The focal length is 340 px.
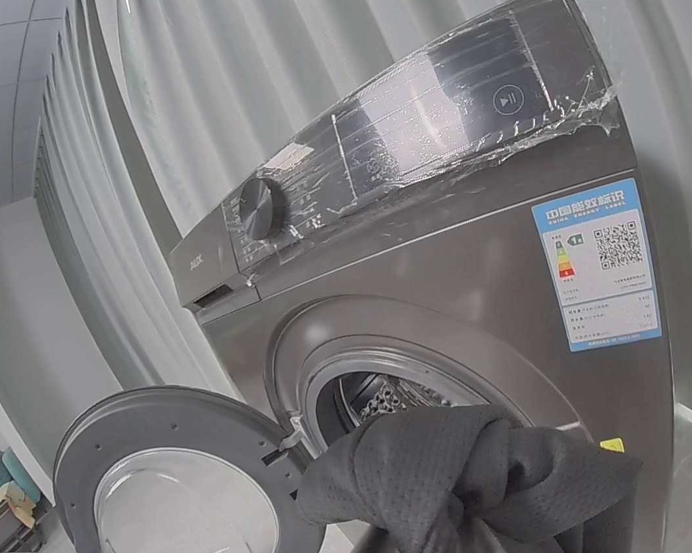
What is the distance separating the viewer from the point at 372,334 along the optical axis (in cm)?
33.4

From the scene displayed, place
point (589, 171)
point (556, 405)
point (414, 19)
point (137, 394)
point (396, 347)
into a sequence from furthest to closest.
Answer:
1. point (414, 19)
2. point (137, 394)
3. point (396, 347)
4. point (556, 405)
5. point (589, 171)

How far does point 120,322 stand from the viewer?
8.048 feet

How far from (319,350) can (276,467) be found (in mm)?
224

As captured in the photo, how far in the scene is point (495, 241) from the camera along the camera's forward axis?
0.216 metres

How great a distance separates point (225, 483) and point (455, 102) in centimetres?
55.3

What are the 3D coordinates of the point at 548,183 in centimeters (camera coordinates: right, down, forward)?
(12.2, -6.1, 18.2)

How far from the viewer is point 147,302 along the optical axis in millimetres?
1920

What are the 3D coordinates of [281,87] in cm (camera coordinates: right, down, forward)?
(-20.2, -54.6, 94.2)

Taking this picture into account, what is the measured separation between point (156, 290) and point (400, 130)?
6.125ft

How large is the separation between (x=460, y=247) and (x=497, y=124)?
0.291 ft

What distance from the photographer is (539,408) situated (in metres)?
0.243

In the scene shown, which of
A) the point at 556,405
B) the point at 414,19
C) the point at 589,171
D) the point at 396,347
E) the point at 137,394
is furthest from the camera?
the point at 414,19

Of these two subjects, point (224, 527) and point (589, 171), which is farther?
point (224, 527)

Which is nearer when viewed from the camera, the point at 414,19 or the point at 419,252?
the point at 419,252

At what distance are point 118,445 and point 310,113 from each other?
0.884 metres

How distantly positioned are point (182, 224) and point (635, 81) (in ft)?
5.234

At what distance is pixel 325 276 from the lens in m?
0.323

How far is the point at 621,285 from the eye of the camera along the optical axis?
171mm

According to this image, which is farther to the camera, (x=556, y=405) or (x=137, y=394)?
(x=137, y=394)

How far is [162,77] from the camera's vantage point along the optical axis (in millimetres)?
1238

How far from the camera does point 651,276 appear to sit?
0.158 m

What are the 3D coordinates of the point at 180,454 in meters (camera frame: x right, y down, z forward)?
(-0.252, 0.248, 0.442)
